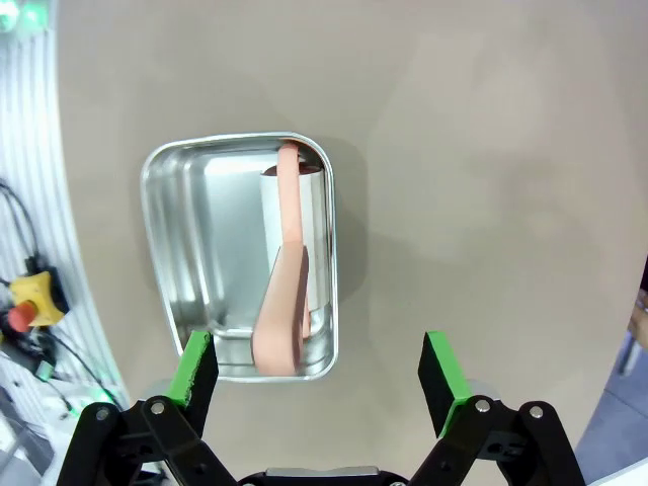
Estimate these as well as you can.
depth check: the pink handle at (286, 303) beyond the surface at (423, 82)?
No.
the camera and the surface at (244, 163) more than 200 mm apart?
Yes.
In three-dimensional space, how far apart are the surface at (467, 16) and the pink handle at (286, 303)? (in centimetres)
25.3 cm.
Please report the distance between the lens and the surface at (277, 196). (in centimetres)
23.8 cm.
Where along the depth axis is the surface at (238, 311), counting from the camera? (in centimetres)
31.8 cm.
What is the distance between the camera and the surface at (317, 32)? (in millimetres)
240 mm.
